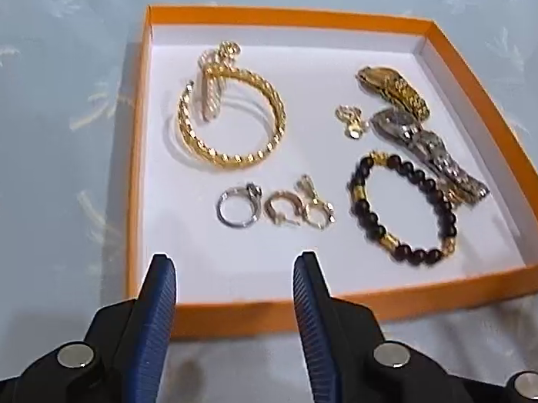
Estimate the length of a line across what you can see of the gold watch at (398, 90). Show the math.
Physical size ~ 5.1 cm
Edges: (361, 68), (428, 107)
Apparent size = sqrt((428 - 361)**2 + (107 - 68)**2) = 78 px
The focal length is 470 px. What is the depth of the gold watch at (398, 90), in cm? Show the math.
Depth = focal length * physical size / apparent size = 470 * 5.1 / 78 = 30.7 cm
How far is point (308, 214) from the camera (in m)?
0.227
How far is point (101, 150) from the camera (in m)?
0.246
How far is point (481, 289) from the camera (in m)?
0.180
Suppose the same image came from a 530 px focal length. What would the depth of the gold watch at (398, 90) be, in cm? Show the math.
Depth = focal length * physical size / apparent size = 530 * 5.1 / 78 = 34.7 cm
